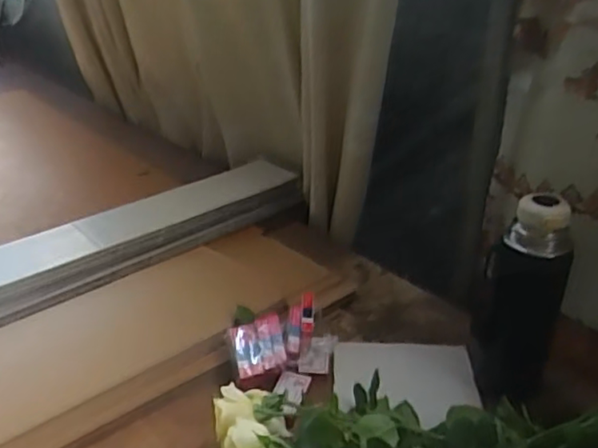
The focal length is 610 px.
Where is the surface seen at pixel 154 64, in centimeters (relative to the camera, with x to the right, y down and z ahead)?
(-32.0, -35.4, 136.4)

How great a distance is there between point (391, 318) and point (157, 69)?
2.653ft

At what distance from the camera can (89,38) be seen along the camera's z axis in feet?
4.89

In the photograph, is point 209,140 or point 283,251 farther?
point 209,140

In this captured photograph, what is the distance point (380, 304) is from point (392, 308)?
1.9 cm

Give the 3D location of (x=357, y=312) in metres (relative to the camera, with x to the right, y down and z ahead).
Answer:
(0.085, 0.128, 0.893)

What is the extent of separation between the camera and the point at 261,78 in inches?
46.19

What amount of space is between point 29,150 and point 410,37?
958 millimetres

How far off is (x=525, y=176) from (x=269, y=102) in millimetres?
567

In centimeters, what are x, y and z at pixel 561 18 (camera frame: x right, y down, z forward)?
(29.3, -22.9, 68.6)

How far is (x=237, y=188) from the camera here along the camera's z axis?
1.14 metres

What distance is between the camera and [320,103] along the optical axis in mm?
1108

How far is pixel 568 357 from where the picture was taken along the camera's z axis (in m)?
0.77

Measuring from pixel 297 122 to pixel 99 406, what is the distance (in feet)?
2.15

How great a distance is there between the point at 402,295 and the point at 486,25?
1.317ft

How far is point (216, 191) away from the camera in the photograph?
1.13 meters

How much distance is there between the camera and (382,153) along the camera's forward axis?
1.02 m

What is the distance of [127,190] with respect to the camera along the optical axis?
1276 mm

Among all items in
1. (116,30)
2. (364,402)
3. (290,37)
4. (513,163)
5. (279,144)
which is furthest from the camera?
(116,30)

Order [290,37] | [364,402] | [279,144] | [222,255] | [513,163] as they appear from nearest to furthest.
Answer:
[364,402]
[513,163]
[222,255]
[290,37]
[279,144]

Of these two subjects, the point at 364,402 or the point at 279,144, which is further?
the point at 279,144

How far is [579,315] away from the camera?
777 millimetres

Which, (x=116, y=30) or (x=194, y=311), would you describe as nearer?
(x=194, y=311)
